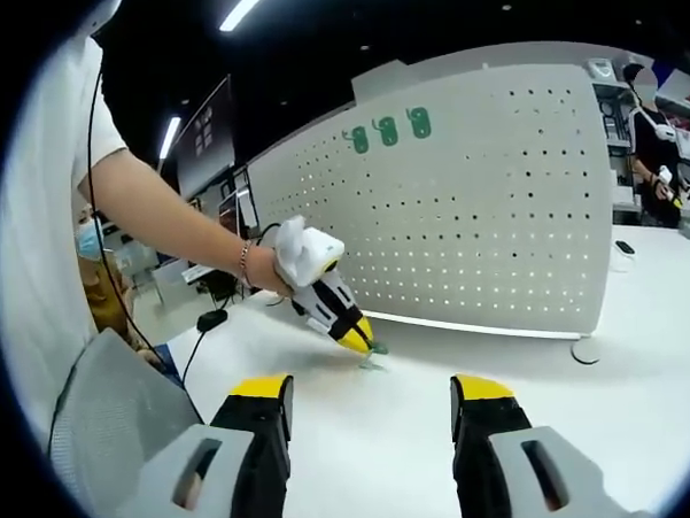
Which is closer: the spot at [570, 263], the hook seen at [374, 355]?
the spot at [570, 263]
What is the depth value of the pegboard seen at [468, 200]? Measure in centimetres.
27.7 cm
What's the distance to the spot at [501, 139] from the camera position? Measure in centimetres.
22.1 cm
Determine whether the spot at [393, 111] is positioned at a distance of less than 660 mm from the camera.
yes
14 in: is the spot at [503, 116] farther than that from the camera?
no
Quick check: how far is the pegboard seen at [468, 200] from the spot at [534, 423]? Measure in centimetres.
27.9 cm
